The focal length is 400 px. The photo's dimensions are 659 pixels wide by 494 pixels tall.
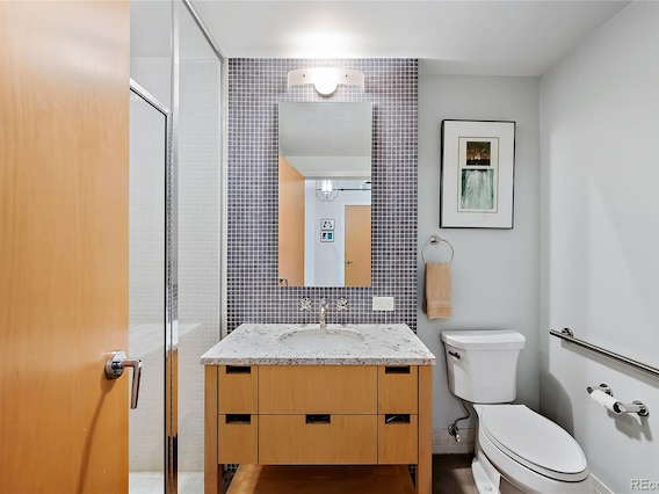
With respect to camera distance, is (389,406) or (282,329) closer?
(389,406)

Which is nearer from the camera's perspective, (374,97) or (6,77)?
(6,77)

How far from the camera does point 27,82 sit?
63 centimetres

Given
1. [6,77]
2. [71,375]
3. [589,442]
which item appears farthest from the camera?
[589,442]

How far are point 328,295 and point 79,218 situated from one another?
1.72 m

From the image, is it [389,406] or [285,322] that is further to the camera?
[285,322]

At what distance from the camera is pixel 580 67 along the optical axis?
2.19 metres

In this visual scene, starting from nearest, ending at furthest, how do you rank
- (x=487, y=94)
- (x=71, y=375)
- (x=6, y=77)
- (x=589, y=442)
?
(x=6, y=77), (x=71, y=375), (x=589, y=442), (x=487, y=94)

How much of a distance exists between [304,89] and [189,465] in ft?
6.78

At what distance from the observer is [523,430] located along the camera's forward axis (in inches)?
77.1

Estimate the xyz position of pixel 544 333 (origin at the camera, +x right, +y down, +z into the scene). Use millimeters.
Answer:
(1365, 548, 2549)

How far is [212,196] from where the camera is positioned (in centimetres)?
226

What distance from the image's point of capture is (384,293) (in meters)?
2.38

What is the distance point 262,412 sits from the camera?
1759 millimetres

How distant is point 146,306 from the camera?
136 cm

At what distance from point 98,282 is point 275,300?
1.56 metres

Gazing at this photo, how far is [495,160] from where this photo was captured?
8.41 feet

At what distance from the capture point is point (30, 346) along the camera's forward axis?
640mm

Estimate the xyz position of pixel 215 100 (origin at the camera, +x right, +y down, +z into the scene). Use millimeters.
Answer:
(-632, -813, 2248)

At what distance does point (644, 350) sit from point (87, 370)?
2079 millimetres

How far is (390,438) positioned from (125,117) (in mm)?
1567

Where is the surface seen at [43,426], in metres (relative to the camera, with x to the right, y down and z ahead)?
(-0.47, 0.29, 0.67)

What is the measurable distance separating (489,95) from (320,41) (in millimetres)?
1168
